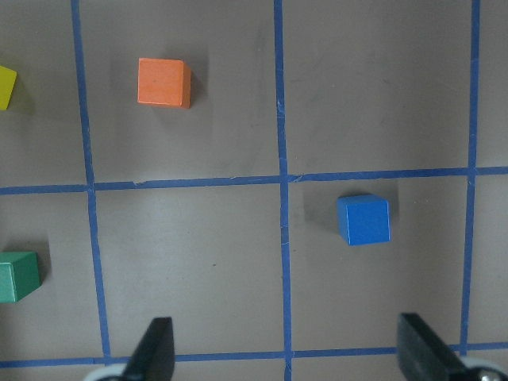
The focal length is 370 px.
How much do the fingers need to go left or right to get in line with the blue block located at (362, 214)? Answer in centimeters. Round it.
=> right 11
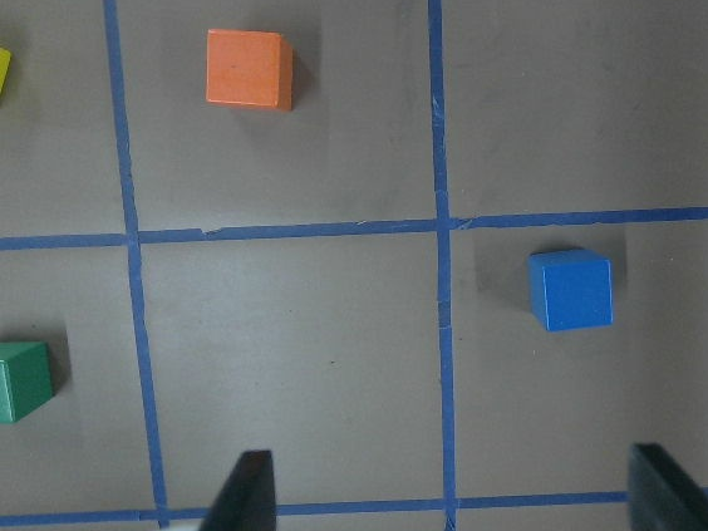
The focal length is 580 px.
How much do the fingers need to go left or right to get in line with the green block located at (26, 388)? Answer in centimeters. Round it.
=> left 30
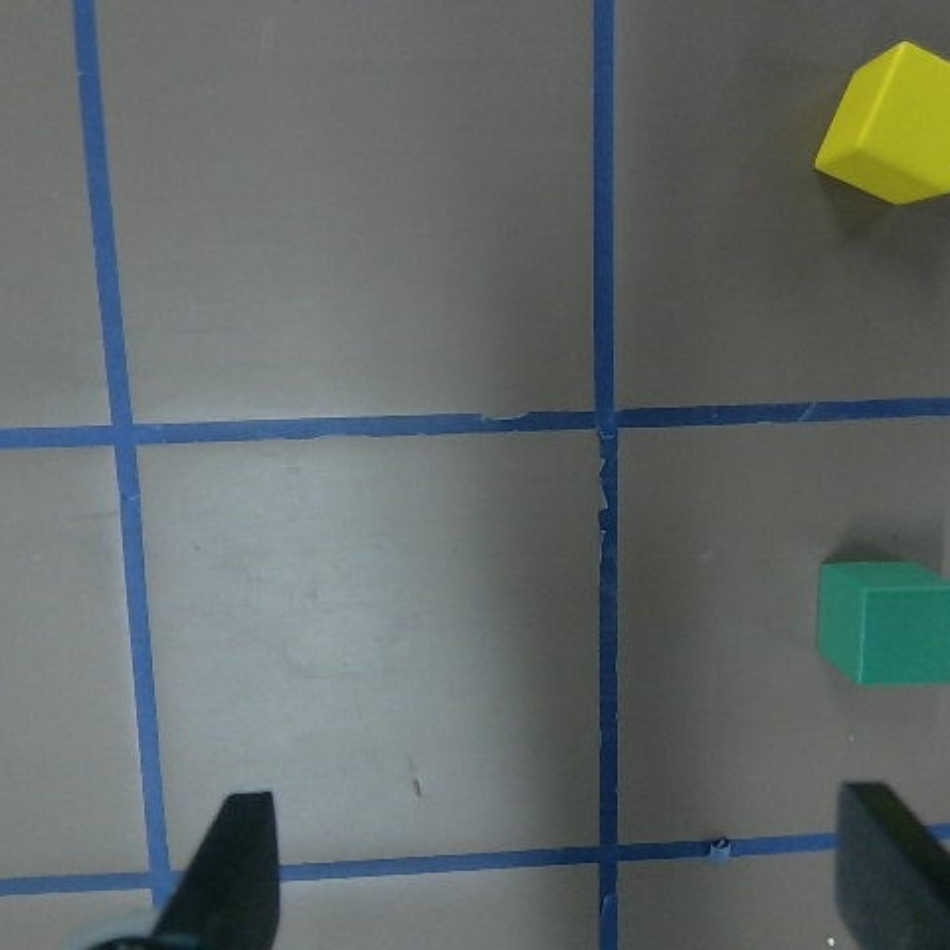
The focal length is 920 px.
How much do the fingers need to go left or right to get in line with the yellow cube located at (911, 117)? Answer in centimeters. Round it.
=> right 18
